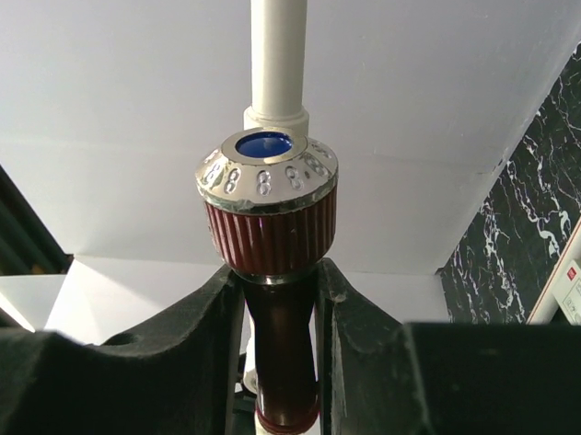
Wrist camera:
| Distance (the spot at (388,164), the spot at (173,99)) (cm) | 39 |
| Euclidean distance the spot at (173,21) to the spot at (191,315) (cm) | 56 |
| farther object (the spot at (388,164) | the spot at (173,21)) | spot at (388,164) |
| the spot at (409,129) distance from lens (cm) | 67 |
